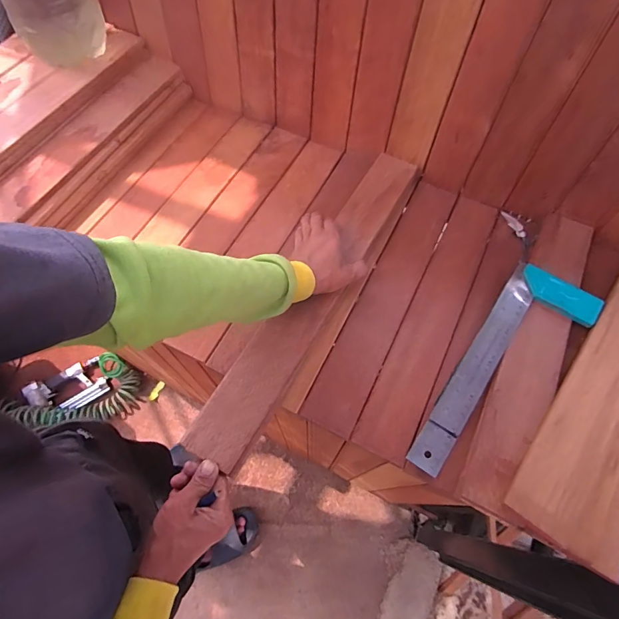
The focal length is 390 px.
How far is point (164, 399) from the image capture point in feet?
4.303

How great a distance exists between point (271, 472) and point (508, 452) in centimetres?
92.7

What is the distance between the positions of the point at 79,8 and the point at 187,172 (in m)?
0.260

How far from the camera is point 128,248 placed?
0.989ft

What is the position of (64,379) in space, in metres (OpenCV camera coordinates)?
(-0.814, 0.233, 1.309)

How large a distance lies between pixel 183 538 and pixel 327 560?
35.69 inches

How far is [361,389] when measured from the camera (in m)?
0.485

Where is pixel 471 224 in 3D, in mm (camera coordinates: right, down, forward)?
(243, -127, 592)

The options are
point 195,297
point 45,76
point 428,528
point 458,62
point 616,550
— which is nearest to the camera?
point 195,297

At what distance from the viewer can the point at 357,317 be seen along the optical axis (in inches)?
20.58

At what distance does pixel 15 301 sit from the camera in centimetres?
21.6

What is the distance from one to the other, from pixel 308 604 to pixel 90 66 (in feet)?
4.292

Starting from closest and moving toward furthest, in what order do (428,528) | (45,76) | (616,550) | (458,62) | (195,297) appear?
(195,297) < (616,550) < (458,62) < (45,76) < (428,528)

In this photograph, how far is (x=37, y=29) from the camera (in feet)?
1.884

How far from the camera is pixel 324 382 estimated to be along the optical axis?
0.488 m

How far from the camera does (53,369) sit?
1.323 meters

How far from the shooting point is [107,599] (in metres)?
0.322

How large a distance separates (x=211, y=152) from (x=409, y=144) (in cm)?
32.0

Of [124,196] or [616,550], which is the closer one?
[616,550]

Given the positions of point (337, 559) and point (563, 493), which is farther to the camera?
point (337, 559)

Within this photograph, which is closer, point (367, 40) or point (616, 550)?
point (616, 550)

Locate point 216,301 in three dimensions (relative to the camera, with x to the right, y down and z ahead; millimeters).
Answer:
(-86, -7, 365)

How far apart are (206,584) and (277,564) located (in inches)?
7.84
